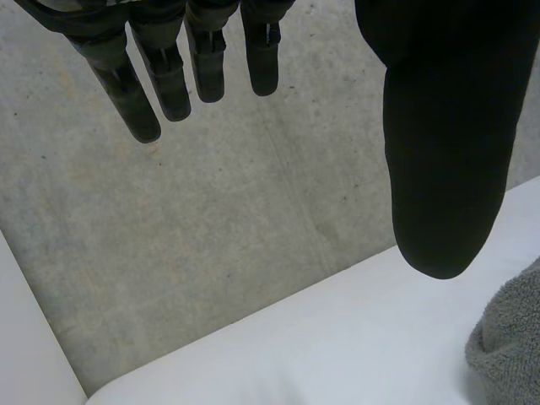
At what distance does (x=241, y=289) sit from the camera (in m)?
0.72

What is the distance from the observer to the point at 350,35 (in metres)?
0.74

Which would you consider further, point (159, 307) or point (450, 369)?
point (159, 307)

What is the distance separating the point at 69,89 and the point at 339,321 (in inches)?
26.36

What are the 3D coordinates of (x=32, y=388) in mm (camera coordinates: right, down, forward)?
(-393, 302, 542)

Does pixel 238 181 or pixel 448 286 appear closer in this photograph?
pixel 448 286

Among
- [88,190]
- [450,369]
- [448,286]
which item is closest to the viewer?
[450,369]

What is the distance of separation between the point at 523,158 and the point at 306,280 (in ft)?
2.10

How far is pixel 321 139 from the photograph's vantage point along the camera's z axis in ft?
2.42

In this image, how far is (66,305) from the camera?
2.166ft

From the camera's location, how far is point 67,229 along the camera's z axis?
65.3 cm

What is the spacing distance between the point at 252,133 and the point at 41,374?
59.1cm

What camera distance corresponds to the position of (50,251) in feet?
2.13

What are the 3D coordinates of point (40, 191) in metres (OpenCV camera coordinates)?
(-0.450, -0.028, 0.640)

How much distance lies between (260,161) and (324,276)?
0.975 ft

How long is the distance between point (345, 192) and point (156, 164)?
0.41 m

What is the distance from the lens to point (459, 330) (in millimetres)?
442

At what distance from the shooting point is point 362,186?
762 millimetres

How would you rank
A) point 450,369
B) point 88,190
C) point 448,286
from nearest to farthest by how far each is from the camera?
point 450,369, point 448,286, point 88,190

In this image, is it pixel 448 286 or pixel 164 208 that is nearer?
pixel 448 286

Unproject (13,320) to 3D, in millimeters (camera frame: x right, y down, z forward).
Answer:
(-443, 198, 564)

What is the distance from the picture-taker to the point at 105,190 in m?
0.66

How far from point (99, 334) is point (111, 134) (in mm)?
409
